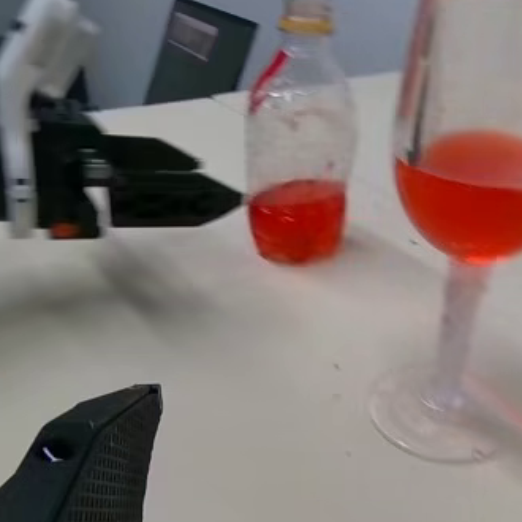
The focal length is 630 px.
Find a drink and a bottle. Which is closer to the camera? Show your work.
Drink: at (486, 192), depth: about 19.9 cm
Bottle: at (302, 125), depth: about 35.3 cm
Depths: 19.9 < 35.3
Closer to the camera: drink
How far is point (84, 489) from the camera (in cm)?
7.2
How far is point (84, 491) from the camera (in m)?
0.07
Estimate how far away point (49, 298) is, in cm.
37.7
